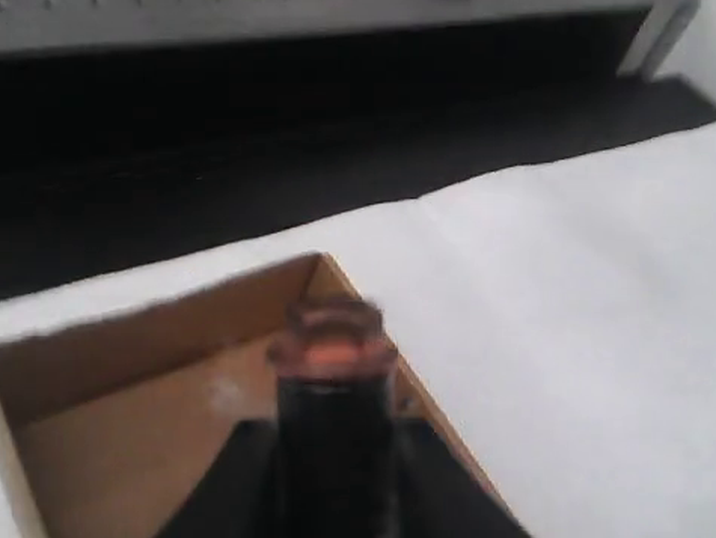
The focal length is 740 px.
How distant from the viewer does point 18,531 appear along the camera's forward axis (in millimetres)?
250

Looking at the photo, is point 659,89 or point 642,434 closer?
point 642,434

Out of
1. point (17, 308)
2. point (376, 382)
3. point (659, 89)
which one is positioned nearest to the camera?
point (376, 382)

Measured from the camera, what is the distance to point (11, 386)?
0.275 meters

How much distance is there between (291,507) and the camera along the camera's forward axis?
0.107 meters

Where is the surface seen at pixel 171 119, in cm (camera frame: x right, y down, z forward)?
(-10.8, -8.6, 42.6)

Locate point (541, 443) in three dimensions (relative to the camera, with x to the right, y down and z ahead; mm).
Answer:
(81, 77, 333)

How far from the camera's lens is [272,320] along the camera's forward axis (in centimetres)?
32.7

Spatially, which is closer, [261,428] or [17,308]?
[261,428]

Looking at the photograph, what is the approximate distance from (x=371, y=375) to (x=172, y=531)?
34 millimetres

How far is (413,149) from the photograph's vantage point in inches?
17.96

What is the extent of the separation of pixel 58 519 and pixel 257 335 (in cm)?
10.8

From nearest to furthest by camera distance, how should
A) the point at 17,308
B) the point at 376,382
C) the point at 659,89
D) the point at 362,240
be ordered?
1. the point at 376,382
2. the point at 17,308
3. the point at 362,240
4. the point at 659,89

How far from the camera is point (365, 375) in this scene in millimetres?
103

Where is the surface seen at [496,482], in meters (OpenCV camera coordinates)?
(0.058, 0.090, 0.316)

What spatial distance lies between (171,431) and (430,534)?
0.745 feet

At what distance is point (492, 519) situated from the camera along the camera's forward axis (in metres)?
0.086

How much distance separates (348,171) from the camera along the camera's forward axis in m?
0.428

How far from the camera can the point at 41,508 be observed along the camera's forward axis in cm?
26.2

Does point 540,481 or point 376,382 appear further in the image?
point 540,481

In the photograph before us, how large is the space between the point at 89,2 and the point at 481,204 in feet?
0.792

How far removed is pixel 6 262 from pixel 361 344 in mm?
272

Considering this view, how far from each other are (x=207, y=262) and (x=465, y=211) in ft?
0.498
